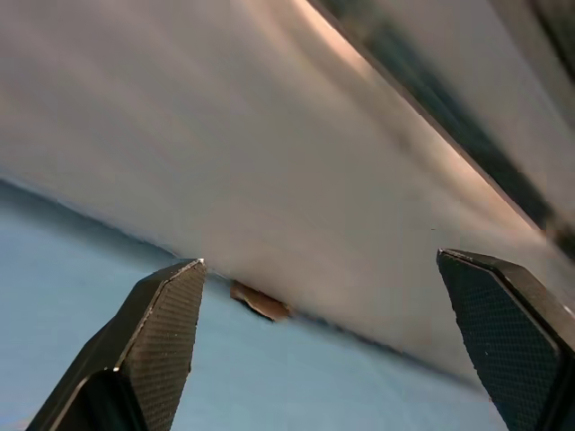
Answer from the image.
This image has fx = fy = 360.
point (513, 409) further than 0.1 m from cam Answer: no
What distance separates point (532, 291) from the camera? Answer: Somewhere near 0.071 m.
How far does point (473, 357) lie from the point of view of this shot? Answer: 0.089 m.
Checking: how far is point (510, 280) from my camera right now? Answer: The depth is 0.074 m.
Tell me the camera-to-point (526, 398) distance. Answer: Around 0.067 m.
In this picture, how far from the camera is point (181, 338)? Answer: Roughly 0.087 m from the viewpoint.
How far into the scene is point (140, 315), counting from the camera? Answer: The camera is 0.069 m from point (140, 315).
